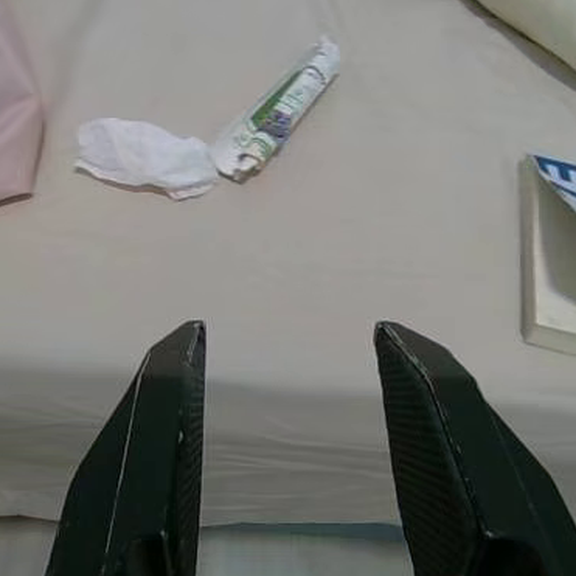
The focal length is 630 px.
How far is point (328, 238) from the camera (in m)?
0.42
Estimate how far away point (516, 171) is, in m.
0.47
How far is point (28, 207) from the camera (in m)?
0.41
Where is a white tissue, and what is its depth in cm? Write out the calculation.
Pixel: (135, 154)
Edges: (78, 138), (216, 176)
Size in pixels = sqrt((216 - 78)**2 + (176 - 138)**2) = 143 px
Real size ~ 10.0 cm
Distance from the camera = focal length * real size / size in pixels = 630 * 10.0 / 143 = 44.1 cm
